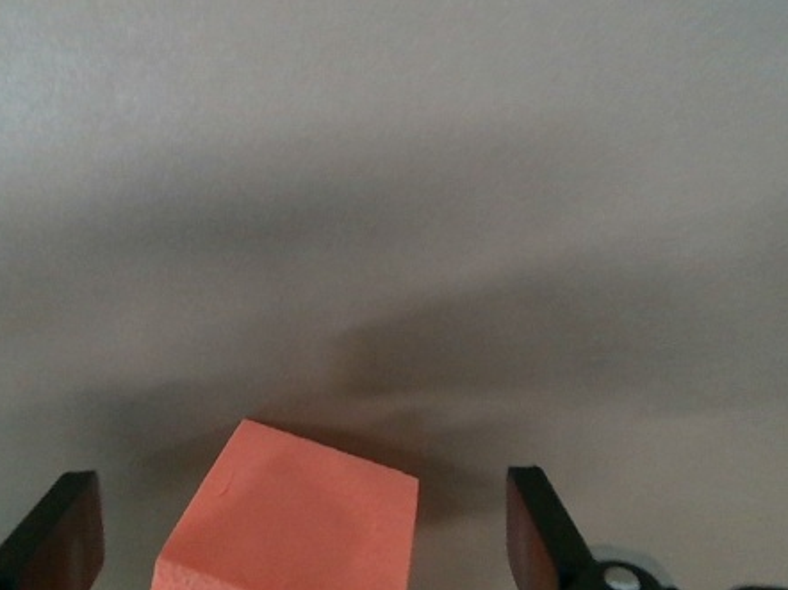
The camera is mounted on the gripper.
Say how far the tool tip is from the orange block.
0.020 m.
